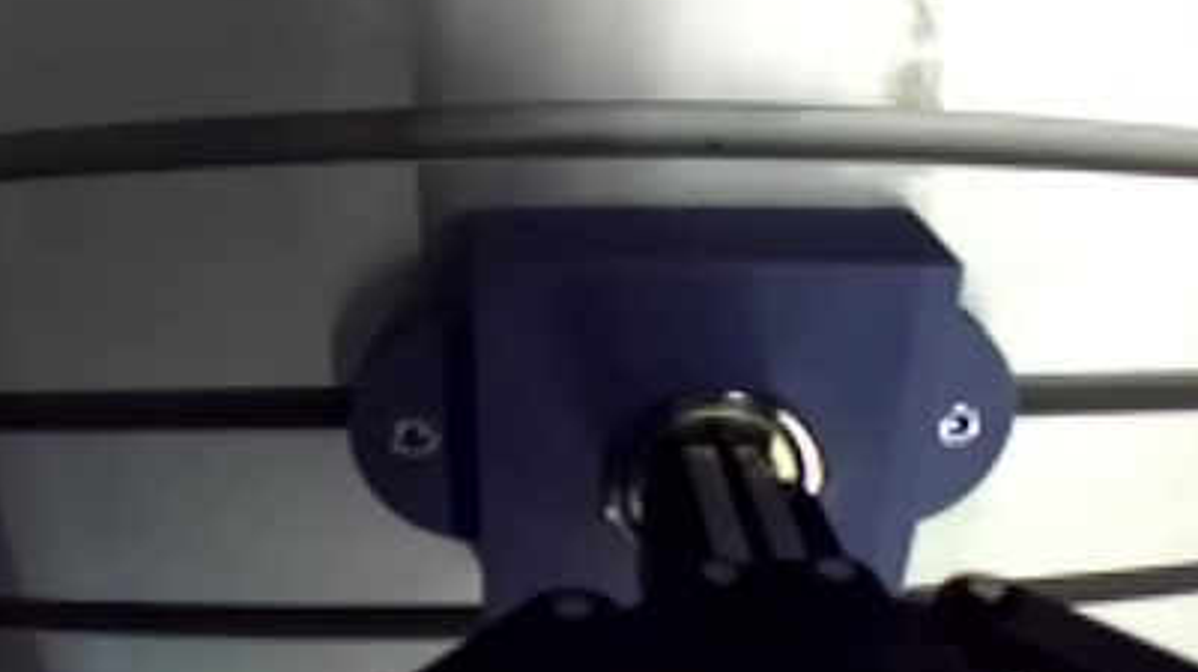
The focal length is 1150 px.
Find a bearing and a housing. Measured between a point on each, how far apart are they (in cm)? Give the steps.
Bearing: pixel (796, 443), depth ≈ 17.5 cm
Housing: pixel (560, 333), depth ≈ 17.0 cm
Gap in the image plane ≈ 4.1 cm
Depth gap = 17.5 - 17.0 = 0.5 cm
Distance = √(gap in the image plane² + depth gap²) = √(4.1² + 0.5²) = 4.1 cm
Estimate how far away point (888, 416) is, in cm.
17.7
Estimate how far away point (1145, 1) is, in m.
0.167
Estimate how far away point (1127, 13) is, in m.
0.168
